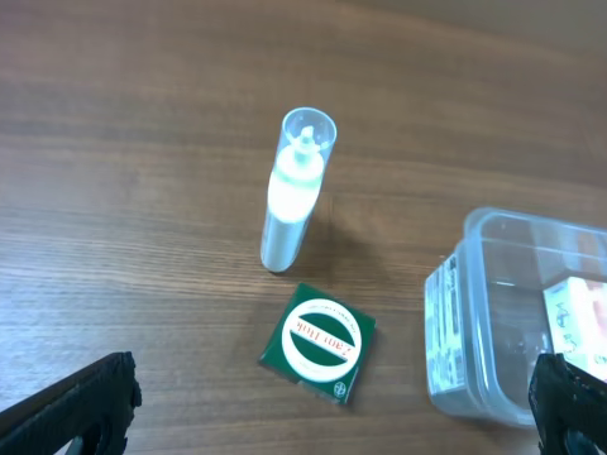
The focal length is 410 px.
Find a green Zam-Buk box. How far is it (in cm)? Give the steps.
Position in the image: (316, 349)
Edge pixels: (278, 322), (361, 363)
Size in the image = √((361 - 278)² + (363 - 322)²) = 93 px
Actual size ≈ 6.4 cm
Depth = focal length · actual size / size in the image = 410 · 6.4 / 93 = 28.2 cm
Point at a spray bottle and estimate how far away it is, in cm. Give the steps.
Position in the image: (307, 134)
Edge pixels: (269, 184), (318, 195)
Size in the image = √((318 - 269)² + (195 - 184)²) = 50 px
Actual size ≈ 2.9 cm
Depth = focal length · actual size / size in the image = 410 · 2.9 / 50 = 23.8 cm
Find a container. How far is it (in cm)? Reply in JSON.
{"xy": [521, 252], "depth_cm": 31.8}
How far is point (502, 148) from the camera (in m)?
0.455
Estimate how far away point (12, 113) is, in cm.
34.3
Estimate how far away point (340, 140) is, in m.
0.408
